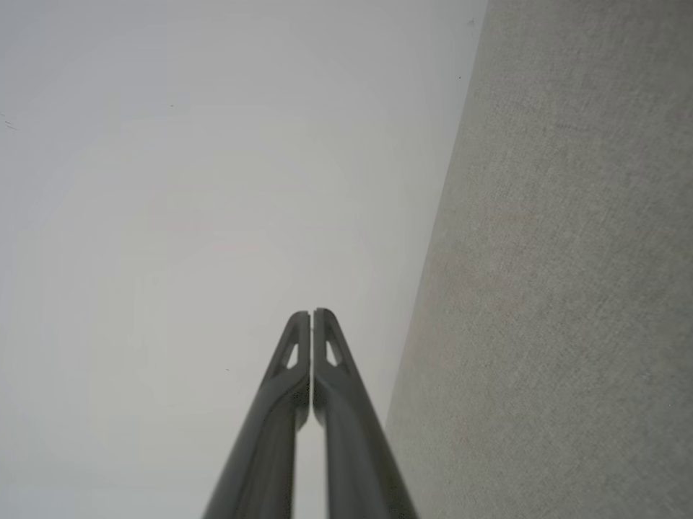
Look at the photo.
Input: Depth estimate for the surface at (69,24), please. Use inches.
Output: approx. 16.7 in
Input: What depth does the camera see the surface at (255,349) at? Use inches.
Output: approx. 27.9 in
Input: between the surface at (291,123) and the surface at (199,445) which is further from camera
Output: the surface at (199,445)
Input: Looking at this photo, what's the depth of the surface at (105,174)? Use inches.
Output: approx. 20.4 in
